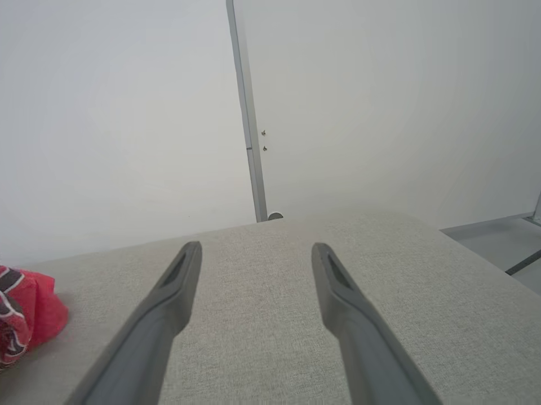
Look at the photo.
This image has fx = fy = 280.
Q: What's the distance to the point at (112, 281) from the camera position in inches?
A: ~13.1 inches
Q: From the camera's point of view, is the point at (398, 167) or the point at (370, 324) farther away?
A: the point at (398, 167)
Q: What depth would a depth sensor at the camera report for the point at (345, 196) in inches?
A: ~31.4 inches
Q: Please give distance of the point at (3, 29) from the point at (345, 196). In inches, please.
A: ~32.2 inches
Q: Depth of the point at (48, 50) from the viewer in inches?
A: ~19.6 inches
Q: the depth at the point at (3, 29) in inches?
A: ~18.5 inches
